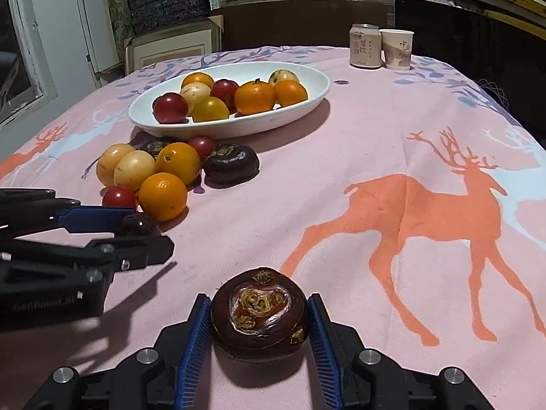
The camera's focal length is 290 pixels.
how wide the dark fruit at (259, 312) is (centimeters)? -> 3.8
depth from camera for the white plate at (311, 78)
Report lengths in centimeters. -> 35.6
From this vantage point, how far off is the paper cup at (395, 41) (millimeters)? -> 433
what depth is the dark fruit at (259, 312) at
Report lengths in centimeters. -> 10.7
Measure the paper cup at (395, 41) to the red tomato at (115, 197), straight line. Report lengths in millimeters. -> 555
